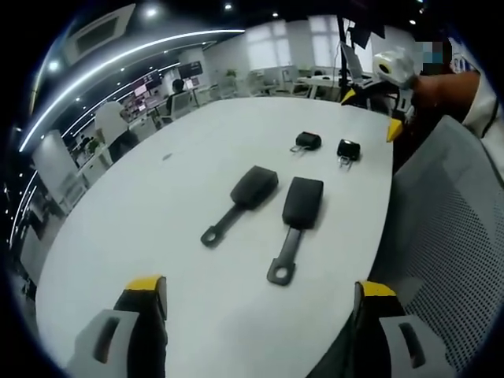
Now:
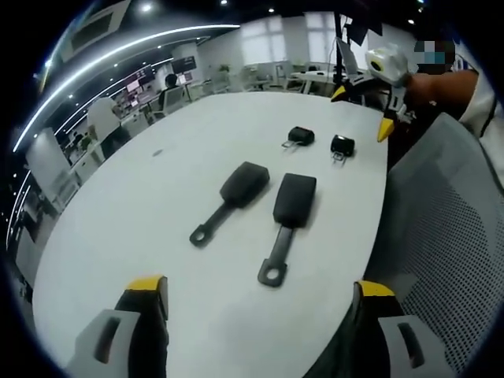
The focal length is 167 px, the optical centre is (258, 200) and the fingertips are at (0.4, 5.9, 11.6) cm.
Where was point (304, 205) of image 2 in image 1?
[312, 207]
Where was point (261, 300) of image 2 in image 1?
[270, 299]
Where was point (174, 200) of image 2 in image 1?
[184, 203]
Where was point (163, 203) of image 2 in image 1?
[173, 206]
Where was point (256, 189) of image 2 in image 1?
[265, 192]
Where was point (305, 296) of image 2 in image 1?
[312, 295]
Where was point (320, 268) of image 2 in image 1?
[327, 268]
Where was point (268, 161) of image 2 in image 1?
[276, 165]
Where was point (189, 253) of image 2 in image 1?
[199, 253]
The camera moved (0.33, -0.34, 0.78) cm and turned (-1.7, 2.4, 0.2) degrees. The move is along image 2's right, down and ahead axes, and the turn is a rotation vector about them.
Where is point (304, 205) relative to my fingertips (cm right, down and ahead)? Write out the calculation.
Same point in image 1: (312, 207)
Lens distortion: small
With the camera's turn undone = (312, 207) rotated by (1.7, -2.4, -0.2) degrees = (304, 202)
Disparity in y = 202 - 205 = -3 px, too small to triangulate
Depth by eye ≈ 20.9 cm
Right of the camera = (x - centre x) · depth / focal length = (304 - 258) · 20.9 / 167 = 5.8 cm
Down from the camera = (y - centre y) · depth / focal length = (205 - 200) · 20.9 / 167 = 0.6 cm
From the fingertips = (right, down, depth) - fingertips = (5.8, 0.6, 20.9) - (0.4, 5.9, 11.6) = (5.4, -5.3, 9.3) cm
Between the fingers? no
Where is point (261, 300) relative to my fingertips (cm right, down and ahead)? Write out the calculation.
Same point in image 1: (270, 299)
Lens distortion: too large to triangulate
Depth by eye ≈ 15.9 cm
Right of the camera ≈ 0.3 cm
Down from the camera ≈ 10.9 cm
From the fingertips = (right, down, depth) - fingertips = (0.3, 10.9, 15.9) - (0.4, 5.9, 11.6) = (-0.1, 5.0, 4.3) cm
Between the fingers? no
